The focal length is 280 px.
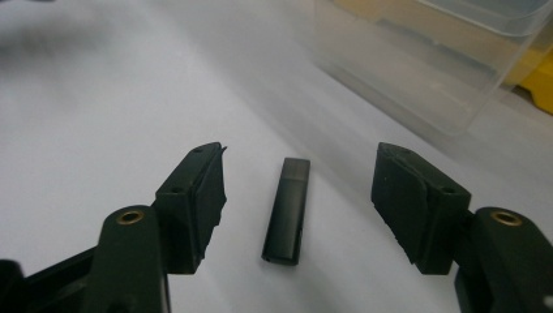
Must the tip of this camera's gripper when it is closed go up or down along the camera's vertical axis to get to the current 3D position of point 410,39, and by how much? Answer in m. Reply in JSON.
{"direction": "up", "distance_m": 0.063}

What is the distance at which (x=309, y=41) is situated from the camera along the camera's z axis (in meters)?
0.249

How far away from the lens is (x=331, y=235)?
0.492 ft

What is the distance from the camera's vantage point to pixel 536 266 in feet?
0.175

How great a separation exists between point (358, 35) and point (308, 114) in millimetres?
60

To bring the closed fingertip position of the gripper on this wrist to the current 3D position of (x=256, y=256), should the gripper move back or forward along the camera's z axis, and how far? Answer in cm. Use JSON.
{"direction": "forward", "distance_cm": 3.4}

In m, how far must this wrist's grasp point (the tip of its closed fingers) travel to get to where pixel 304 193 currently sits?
0.048

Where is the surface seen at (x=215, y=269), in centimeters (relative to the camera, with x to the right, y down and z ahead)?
(-3.0, 5.7, 14.3)

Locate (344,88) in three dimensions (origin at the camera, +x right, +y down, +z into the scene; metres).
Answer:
(0.052, -0.051, 0.213)

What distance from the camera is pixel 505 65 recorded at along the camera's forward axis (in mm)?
110

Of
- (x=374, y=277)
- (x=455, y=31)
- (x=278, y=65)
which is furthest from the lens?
(x=278, y=65)

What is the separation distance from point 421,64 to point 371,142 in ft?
0.189

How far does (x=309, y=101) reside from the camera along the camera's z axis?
8.16 inches

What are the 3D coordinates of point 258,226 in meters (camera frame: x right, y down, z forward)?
(-0.009, 0.038, 0.155)

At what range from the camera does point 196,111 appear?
0.208 m

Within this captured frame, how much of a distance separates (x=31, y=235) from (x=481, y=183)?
258 millimetres

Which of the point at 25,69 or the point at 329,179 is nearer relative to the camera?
the point at 329,179

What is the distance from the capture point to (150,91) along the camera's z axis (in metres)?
0.224

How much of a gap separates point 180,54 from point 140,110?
2.72 inches

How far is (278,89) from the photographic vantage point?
216 mm

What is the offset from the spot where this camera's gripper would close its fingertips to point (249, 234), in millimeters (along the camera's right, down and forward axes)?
(-23, 35, 41)

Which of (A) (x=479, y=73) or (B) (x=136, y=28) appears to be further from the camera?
(B) (x=136, y=28)

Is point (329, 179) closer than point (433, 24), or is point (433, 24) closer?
point (433, 24)

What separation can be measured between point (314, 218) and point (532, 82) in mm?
169

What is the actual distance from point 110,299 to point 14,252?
0.529 ft

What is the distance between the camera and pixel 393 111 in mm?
197

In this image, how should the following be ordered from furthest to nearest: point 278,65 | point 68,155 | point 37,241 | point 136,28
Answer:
point 136,28
point 278,65
point 68,155
point 37,241
